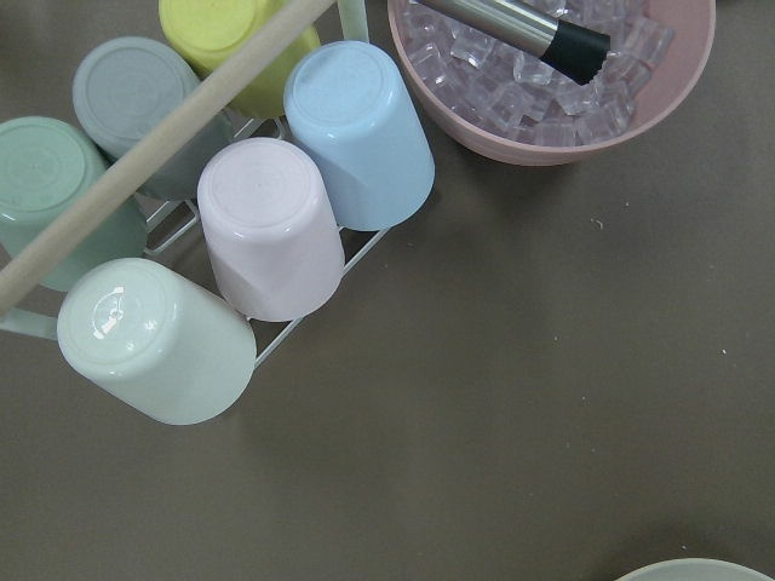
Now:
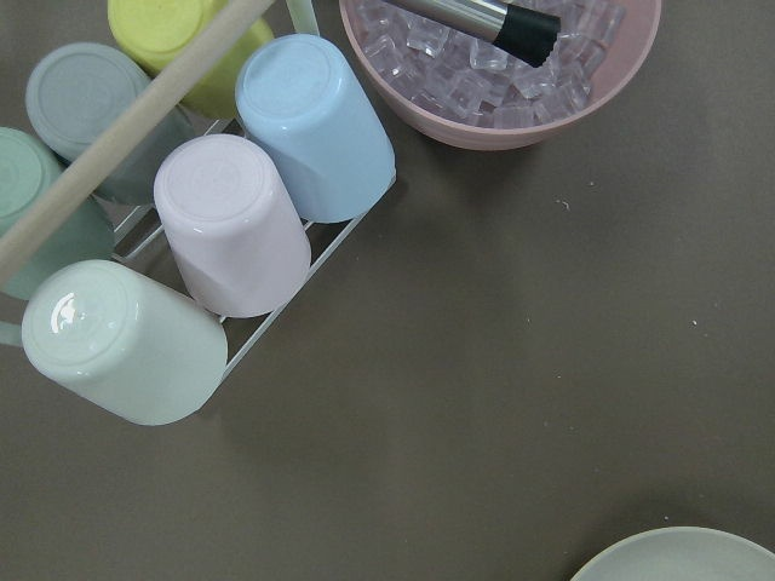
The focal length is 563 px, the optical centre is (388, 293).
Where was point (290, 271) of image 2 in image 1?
[324, 279]
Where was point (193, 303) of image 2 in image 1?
[225, 304]
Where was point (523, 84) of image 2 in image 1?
[566, 100]
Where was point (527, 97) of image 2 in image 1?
[569, 114]
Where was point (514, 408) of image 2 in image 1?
[536, 427]
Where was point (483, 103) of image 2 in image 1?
[525, 117]
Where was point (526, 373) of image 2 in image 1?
[550, 392]
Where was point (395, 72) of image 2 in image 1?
[438, 80]
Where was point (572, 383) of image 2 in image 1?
[596, 405]
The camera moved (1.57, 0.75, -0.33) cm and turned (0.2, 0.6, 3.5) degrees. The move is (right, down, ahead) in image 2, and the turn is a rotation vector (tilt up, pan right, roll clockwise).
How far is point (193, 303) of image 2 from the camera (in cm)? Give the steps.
Match in image 1: (225, 304)
Lens distortion: small
Corrected for the turn = (225, 304) rotated by (-0.2, -0.6, -3.5) degrees = (220, 316)
Shift in x = 220 − 193 = 27 px
Pixels from centre = 220 − 388 = -168 px
Depth = (focal length × move right − pixels from centre × move ahead) ÷ shift = (563 × 1.57 − (-168) × (-0.33)) ÷ 27 = (883.91 − 55.44) ÷ 27 = 828.47 ÷ 27 = 30.7 cm
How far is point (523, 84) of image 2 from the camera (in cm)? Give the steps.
Match in image 1: (566, 100)
Lens distortion: small
Corrected for the turn = (566, 100) rotated by (-0.2, -0.6, -3.5) degrees = (547, 93)
Shift in x = 547 − 523 = 24 px
Pixels from centre = 547 − 388 = 159 px
Depth = (focal length × move right − pixels from centre × move ahead) ÷ shift = (563 × 1.57 − 159 × (-0.33)) ÷ 24 = (883.91 − (-52.47)) ÷ 24 = 936.38 ÷ 24 = 39.0 cm
